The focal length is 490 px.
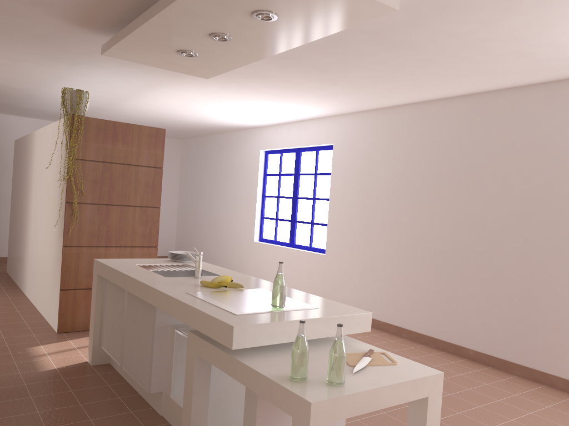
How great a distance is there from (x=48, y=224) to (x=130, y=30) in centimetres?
271

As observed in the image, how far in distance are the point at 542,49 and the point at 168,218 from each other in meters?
7.94

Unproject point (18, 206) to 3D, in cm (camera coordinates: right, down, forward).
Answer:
(-369, -9, 683)

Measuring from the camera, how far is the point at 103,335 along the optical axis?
3.66 metres

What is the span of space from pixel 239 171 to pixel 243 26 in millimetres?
5287

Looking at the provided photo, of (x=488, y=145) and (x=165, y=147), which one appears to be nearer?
(x=488, y=145)

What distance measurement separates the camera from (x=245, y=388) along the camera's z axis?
7.29ft

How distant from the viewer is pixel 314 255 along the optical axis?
6499 mm

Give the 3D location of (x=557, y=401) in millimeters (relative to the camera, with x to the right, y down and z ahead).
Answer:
(2028, 1403, 3666)

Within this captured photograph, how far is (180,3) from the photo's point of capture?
104 inches

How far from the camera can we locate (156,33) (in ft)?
10.3

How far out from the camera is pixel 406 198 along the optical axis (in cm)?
529

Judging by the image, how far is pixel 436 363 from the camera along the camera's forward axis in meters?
4.39

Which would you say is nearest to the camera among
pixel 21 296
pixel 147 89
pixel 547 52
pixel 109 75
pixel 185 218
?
pixel 547 52

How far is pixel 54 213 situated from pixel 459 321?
160 inches

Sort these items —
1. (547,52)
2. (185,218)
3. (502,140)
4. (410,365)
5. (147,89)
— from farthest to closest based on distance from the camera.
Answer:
1. (185,218)
2. (147,89)
3. (502,140)
4. (547,52)
5. (410,365)

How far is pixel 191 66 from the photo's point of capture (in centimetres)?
388

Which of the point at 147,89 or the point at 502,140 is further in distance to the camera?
the point at 147,89

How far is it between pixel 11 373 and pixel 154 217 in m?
1.95

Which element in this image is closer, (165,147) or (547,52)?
(547,52)

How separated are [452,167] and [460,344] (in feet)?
5.60

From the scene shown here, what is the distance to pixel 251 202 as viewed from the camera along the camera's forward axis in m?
7.81

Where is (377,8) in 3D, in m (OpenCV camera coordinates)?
(0.47, -1.05, 2.52)
